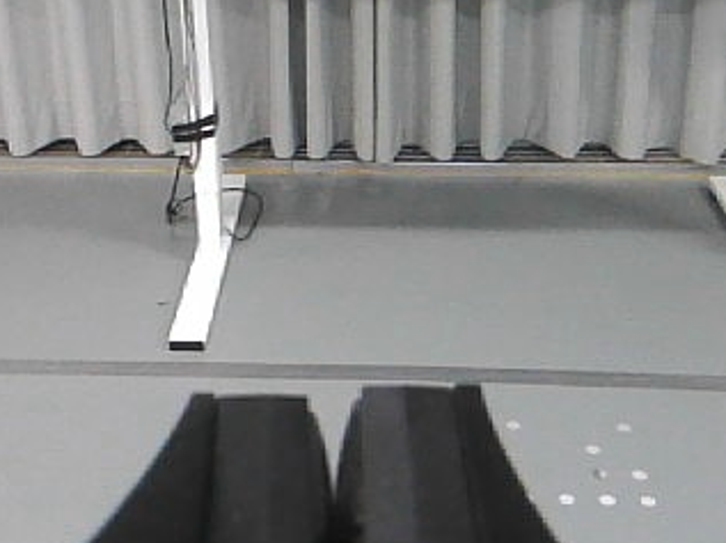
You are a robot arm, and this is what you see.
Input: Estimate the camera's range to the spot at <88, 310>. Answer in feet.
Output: 6.5
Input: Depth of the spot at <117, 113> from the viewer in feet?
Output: 8.4
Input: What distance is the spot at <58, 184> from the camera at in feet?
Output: 8.1
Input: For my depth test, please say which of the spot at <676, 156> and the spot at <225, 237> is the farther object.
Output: spot at <676, 156>
